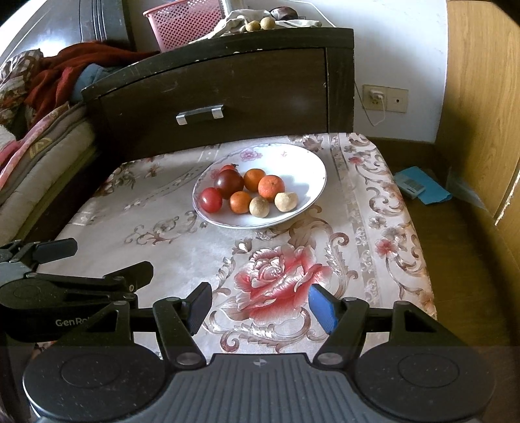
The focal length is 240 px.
- Hey, quick question: would the dark tomato at 229,183 be narrow enough for the gripper if the fingers open to 7.1 cm? True or false?
- true
- Express, in the camera's frame, the shift needed to bring the white floral plate at 305,169 to the location of the dark tomato at 229,183: left/right, up/down, forward/back.
- left 10.7 cm, down 2.6 cm and back 2.4 cm
